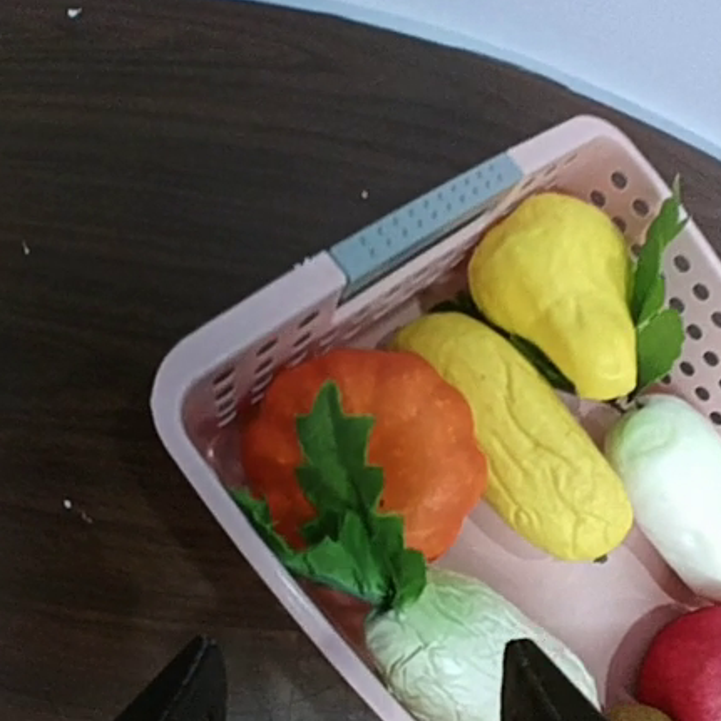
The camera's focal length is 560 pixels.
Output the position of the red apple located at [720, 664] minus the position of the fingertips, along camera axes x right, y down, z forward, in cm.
(14.9, 6.6, 8.5)
